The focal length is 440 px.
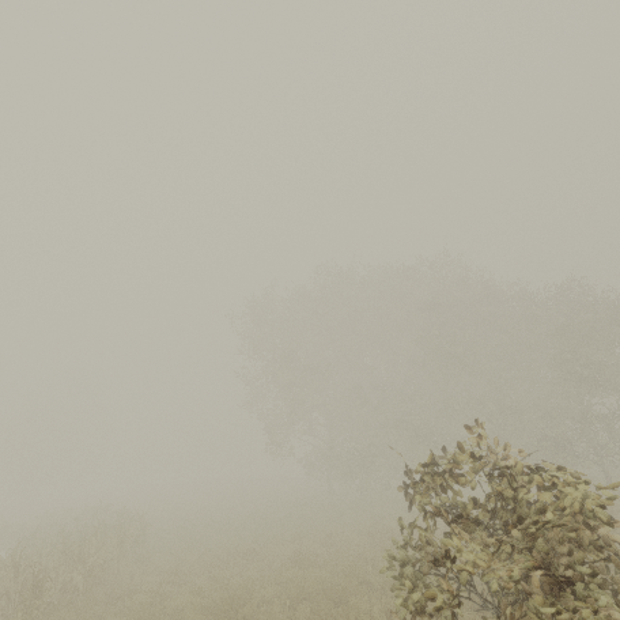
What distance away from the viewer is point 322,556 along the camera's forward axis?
16.2 metres

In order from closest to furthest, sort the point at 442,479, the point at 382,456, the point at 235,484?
the point at 442,479 → the point at 382,456 → the point at 235,484

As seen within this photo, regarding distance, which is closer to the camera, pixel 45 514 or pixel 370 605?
pixel 370 605

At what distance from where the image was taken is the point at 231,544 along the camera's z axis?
1923cm

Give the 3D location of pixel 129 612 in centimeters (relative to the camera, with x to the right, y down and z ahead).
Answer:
(-468, 787, 1195)

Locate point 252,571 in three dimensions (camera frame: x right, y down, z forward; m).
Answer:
(-1.74, 7.99, 13.90)

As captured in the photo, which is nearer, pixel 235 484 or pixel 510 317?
pixel 510 317

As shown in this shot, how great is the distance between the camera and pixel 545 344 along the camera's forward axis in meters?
25.9

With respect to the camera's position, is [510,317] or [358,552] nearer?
[358,552]

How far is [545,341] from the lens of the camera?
2585 centimetres

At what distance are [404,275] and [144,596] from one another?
25897 mm

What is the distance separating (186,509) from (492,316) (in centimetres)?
2652

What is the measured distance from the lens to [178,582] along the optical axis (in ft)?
47.1

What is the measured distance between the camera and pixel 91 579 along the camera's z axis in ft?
41.5

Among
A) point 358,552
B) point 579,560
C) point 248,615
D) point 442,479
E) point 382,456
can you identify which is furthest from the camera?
point 382,456

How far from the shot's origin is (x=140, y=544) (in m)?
18.3

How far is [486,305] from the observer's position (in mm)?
29630

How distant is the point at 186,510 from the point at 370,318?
66.3 ft

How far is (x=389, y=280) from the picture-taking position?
34.0 m

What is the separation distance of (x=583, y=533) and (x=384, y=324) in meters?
25.6
